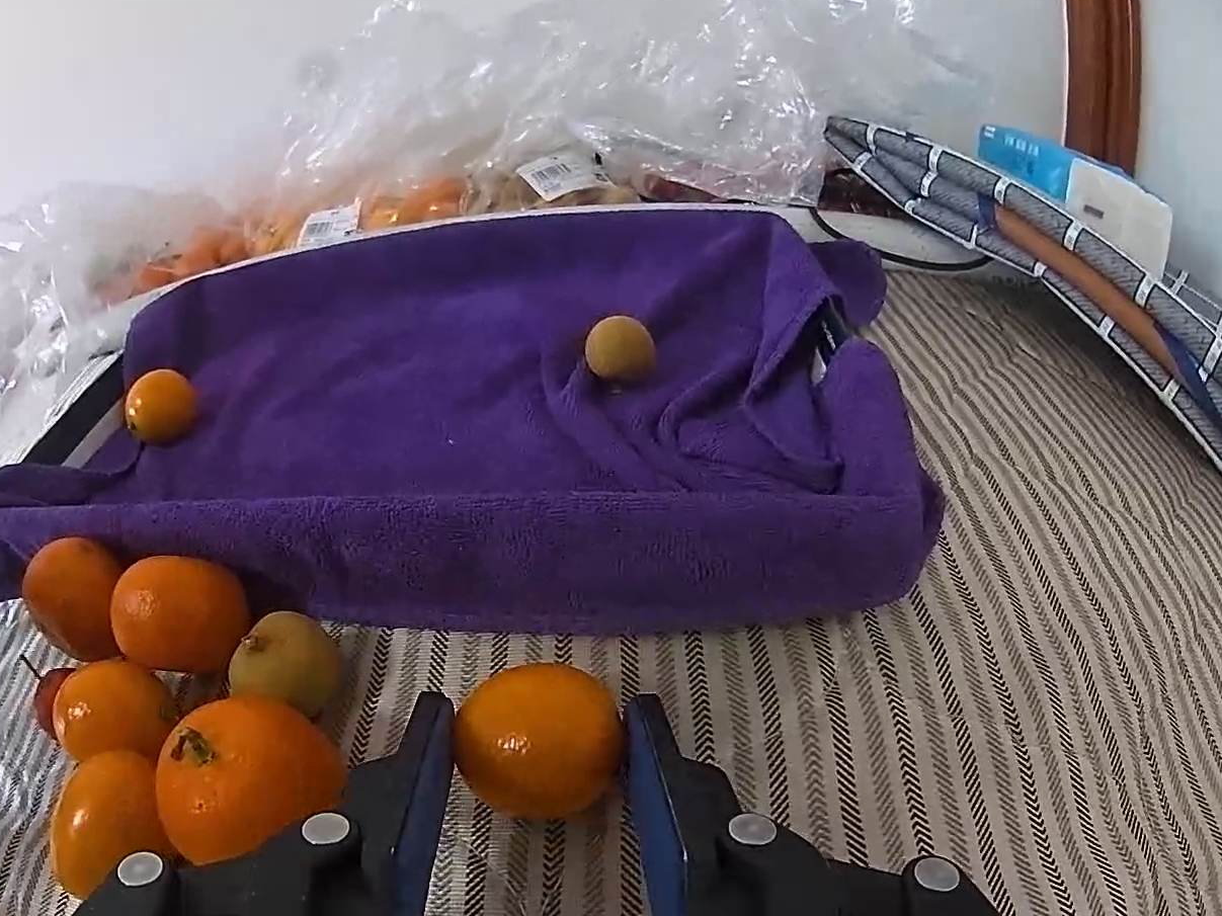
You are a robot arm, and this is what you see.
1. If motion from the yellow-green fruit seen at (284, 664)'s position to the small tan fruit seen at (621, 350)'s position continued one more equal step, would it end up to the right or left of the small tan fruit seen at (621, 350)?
Right.
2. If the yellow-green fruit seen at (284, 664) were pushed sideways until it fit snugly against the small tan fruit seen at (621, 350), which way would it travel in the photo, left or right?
Right.
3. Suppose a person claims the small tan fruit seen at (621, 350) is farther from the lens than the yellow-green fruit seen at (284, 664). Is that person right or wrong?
Right.
